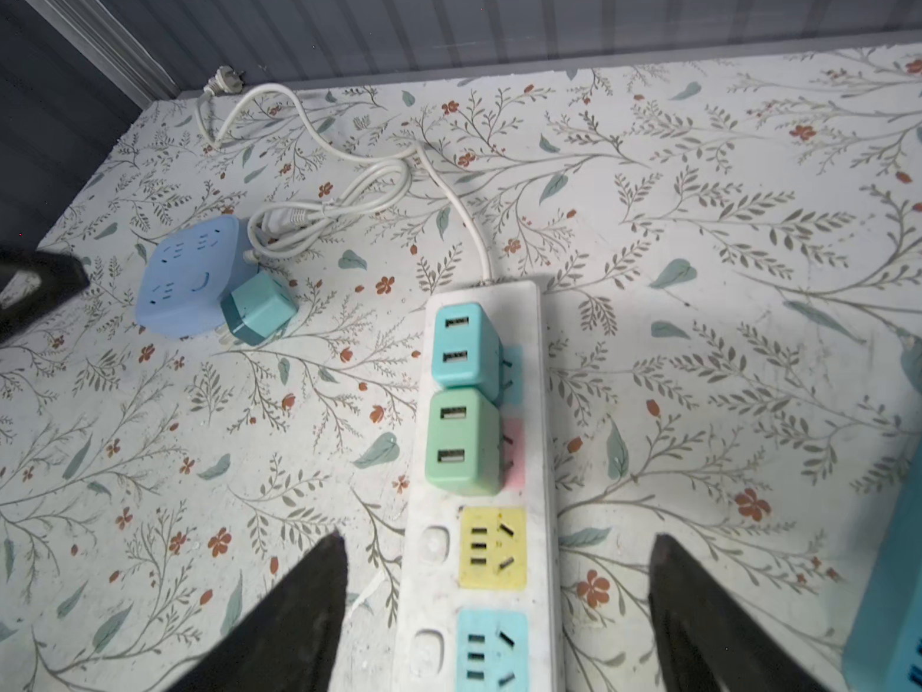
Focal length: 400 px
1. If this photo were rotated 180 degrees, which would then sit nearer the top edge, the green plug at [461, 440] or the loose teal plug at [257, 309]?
The green plug
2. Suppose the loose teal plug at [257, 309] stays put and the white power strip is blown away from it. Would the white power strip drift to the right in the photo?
Yes
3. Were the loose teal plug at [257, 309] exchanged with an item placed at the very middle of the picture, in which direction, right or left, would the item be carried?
Left
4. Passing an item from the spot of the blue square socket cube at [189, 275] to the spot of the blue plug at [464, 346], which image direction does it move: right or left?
Right
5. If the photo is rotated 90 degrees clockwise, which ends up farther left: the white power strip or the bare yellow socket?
The bare yellow socket
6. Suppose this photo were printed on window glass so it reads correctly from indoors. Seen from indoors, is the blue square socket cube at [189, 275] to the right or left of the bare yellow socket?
Left
